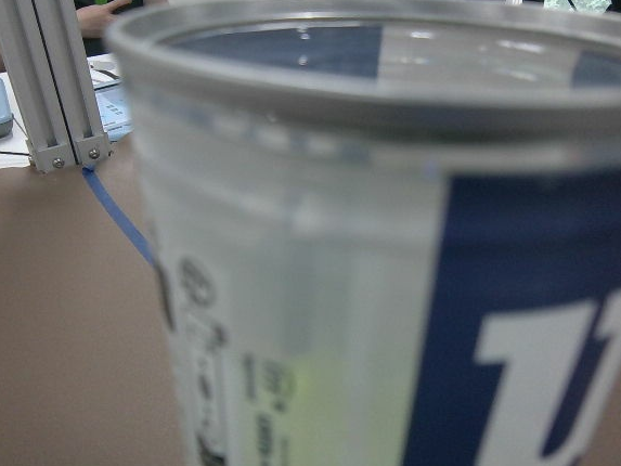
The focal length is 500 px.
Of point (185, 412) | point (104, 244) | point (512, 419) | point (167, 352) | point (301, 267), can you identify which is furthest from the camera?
point (104, 244)

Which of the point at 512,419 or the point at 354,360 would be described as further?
the point at 512,419

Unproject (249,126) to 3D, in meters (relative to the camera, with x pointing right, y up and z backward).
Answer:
(-0.015, 0.026, -0.123)

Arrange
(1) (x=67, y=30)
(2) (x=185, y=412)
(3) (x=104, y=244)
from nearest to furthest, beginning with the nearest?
(2) (x=185, y=412) → (3) (x=104, y=244) → (1) (x=67, y=30)

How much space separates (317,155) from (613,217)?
0.089 metres

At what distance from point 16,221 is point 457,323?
1.283 ft

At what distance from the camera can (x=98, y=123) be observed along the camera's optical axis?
0.469 meters

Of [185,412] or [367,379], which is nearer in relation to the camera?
[367,379]

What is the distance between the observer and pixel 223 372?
139mm

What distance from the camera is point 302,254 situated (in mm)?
119

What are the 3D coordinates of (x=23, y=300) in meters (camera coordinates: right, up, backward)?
(-0.190, -0.045, -0.331)

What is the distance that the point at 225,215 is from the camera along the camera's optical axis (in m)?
0.126

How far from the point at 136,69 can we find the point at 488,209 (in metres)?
0.103

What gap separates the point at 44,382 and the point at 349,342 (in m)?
0.230

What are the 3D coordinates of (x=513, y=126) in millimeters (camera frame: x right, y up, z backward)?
(51, 27, -127)

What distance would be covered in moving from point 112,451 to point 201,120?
19.2 cm

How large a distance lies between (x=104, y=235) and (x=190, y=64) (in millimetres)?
293

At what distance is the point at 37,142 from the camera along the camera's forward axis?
44.3cm

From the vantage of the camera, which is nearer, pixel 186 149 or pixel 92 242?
pixel 186 149

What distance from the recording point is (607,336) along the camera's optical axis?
0.573 feet

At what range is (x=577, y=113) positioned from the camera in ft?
0.437

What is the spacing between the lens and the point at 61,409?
0.871 feet

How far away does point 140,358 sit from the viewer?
0.295 meters
